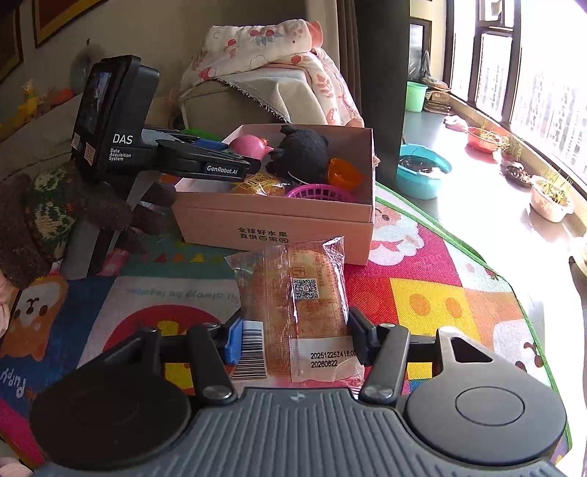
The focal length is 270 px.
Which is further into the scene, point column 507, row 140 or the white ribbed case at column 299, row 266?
Not in the image.
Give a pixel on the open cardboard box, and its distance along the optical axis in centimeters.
column 279, row 224, 23.9 cm
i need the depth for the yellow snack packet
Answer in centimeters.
29.0 cm.
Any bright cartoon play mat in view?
Yes.
